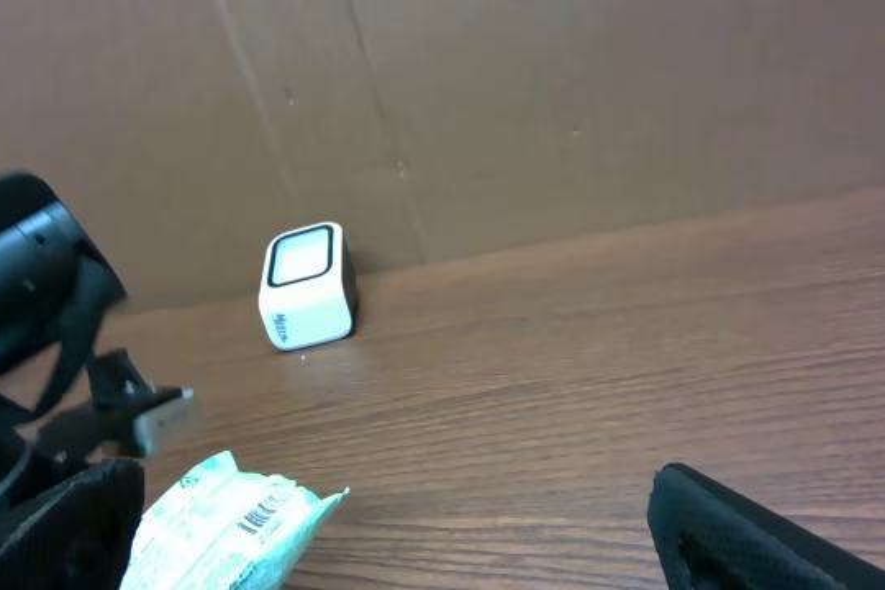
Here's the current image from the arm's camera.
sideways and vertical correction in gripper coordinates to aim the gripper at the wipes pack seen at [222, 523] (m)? Left: 0.070 m; down: 0.099 m
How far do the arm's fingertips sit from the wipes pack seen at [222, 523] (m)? 0.145 m
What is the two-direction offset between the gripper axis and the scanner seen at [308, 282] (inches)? Left: 3.6 in; down: 5.5 in
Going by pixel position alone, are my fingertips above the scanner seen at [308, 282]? No
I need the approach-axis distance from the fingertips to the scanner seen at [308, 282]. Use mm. 414 mm
